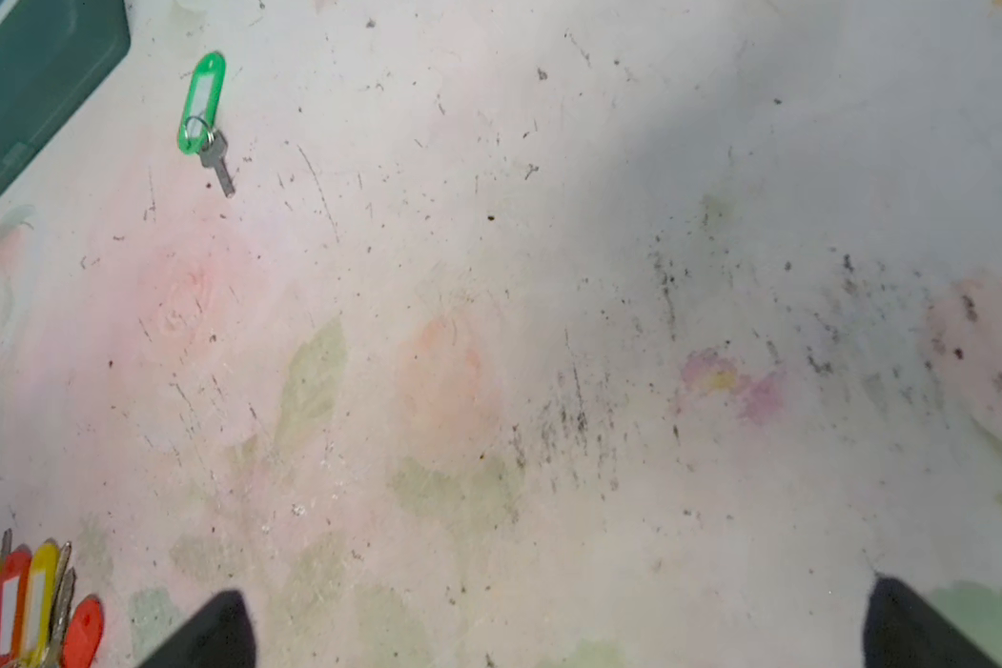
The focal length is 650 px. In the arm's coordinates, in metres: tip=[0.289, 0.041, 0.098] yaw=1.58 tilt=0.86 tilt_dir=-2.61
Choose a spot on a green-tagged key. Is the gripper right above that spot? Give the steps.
Green-tagged key: at (206, 116)
Where the gripper would land: (714, 533)
Gap right in the picture ≈ -0.232 m
Gap up in the picture ≈ 0.160 m
Picture right, in the arm's axes = (cos(yaw), sin(yaw)) = (cos(1.58), sin(1.58)) = (-0.009, 1.000)
Picture up, in the arm's axes = (-sin(yaw), cos(yaw)) = (-1.000, -0.009)
Move = gap right · picture right + gap up · picture up = -0.232 · (-0.009, 1.000) + 0.160 · (-1.000, -0.009) = (-0.158, -0.233) m
New position = tip + move = (0.289, 0.041) + (-0.158, -0.233) = (0.131, -0.192) m
Distance to move = √((-0.158)² + (-0.233)²) = 0.282 m
Lined up (within 0.02 m)? 0.282 ≥ 0.02, so no
